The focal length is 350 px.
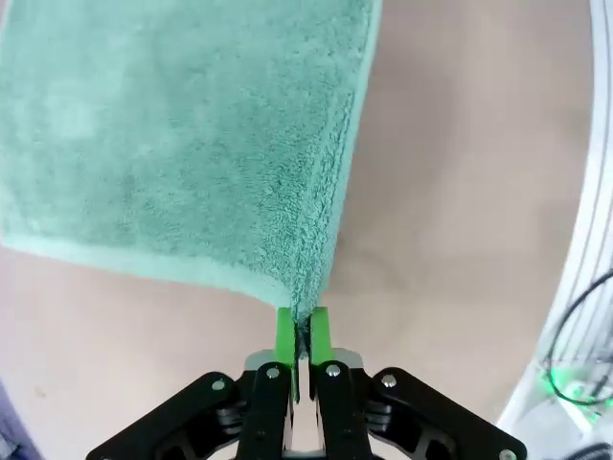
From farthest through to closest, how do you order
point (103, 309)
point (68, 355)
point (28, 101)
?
point (68, 355) > point (103, 309) > point (28, 101)

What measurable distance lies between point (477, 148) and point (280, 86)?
0.386 ft

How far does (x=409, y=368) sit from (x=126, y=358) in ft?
0.751

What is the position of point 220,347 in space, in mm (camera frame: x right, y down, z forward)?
(-62, 82, 240)

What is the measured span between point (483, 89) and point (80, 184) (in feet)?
0.871

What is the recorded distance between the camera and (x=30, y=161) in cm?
20.1

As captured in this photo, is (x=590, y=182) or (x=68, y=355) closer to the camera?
(x=68, y=355)

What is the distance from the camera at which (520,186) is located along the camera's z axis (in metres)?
0.184

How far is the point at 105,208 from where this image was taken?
0.212m

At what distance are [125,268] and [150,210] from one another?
5.4cm

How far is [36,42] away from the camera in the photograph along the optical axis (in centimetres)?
16.9

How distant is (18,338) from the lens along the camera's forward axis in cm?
27.7

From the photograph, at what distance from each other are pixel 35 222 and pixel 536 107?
368 millimetres

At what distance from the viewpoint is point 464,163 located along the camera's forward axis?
18.4 centimetres

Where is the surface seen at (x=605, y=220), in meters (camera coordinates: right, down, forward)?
(0.361, -0.018, 0.305)

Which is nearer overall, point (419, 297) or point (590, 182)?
point (419, 297)

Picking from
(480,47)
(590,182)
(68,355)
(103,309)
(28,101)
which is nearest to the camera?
(480,47)

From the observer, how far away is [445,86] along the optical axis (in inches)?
6.77

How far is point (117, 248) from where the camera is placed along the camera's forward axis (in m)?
0.223

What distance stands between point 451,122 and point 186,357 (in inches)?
9.70

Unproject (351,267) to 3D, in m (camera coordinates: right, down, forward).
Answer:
(0.029, 0.020, 0.211)

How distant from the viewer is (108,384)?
0.273 meters

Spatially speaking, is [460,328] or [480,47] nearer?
[480,47]
